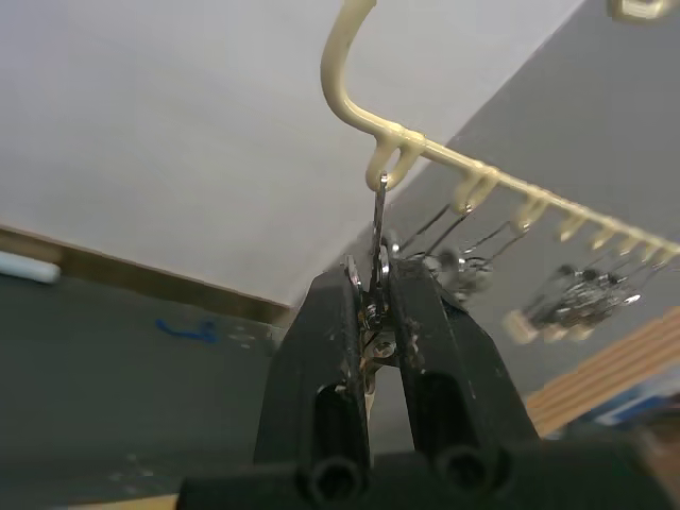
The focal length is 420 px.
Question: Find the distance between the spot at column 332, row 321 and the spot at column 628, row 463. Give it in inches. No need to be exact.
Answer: About 2 in.

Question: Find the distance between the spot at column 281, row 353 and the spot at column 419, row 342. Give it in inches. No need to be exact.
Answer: About 1 in.

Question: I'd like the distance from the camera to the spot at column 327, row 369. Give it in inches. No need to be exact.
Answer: 3 in, roughly.

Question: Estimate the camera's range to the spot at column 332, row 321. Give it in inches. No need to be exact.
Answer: 3 in.

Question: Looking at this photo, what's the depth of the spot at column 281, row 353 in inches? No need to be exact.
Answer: Estimated at 3 in.

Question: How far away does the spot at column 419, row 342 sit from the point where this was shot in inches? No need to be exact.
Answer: The depth is 3 in.

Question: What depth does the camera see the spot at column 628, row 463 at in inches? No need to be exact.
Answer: Close to 2 in.

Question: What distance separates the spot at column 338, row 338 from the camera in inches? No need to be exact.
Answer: I'd say 3 in.

